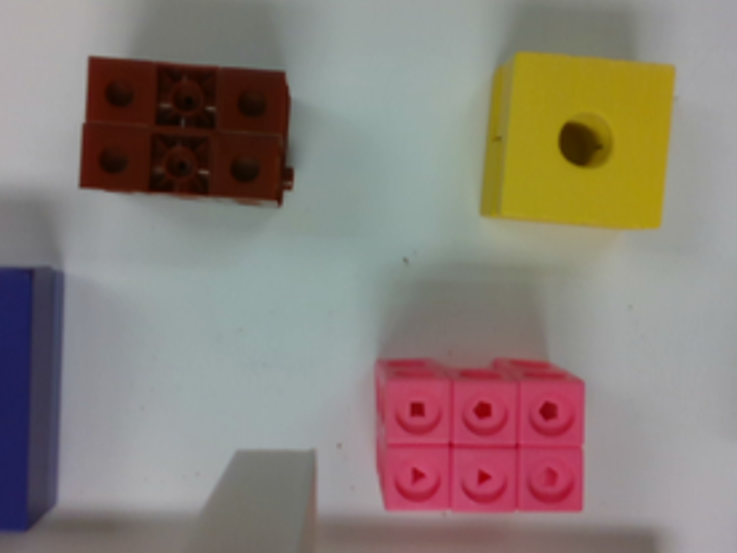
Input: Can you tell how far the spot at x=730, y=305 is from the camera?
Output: 288 mm
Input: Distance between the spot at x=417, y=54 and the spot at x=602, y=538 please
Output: 178 mm
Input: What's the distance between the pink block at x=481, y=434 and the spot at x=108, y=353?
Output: 126 mm
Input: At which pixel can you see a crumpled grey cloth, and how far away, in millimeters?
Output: not found
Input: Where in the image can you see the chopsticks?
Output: not in view
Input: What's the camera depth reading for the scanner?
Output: scanner not found
